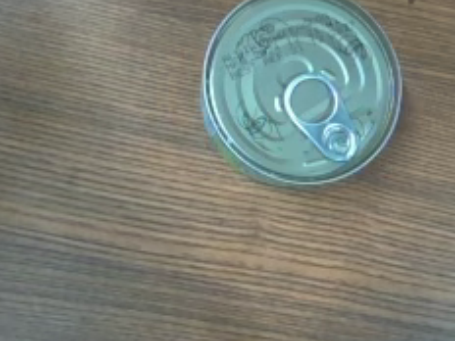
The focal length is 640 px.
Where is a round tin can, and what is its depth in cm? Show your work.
Pixel: (303, 71)
Endpoints: (204, 86), (401, 86)
Size in pixels = 401 - 204 = 197 px
Actual size ≈ 7.4 cm
Depth = focal length × actual size / size in pixels = 640 × 7.4 / 197 = 24.0 cm
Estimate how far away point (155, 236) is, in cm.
25.4
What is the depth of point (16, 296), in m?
0.24
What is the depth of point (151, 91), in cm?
26.0
